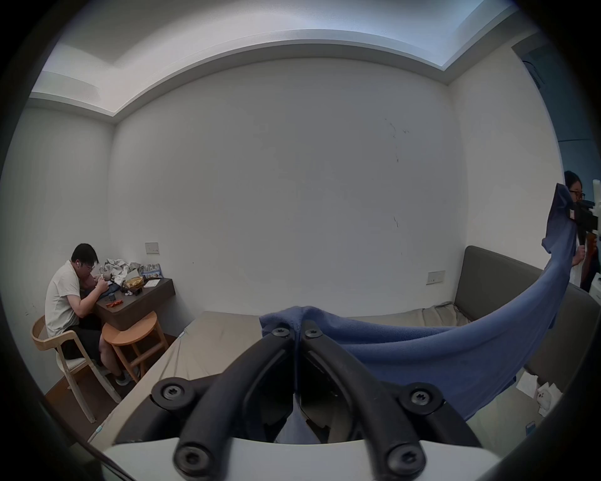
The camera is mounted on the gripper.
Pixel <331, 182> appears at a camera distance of 98 cm.
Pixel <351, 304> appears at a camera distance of 111 cm.
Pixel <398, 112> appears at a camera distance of 86 cm.
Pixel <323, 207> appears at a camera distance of 101 cm.
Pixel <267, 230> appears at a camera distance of 104 cm.
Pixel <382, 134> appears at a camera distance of 90 cm.
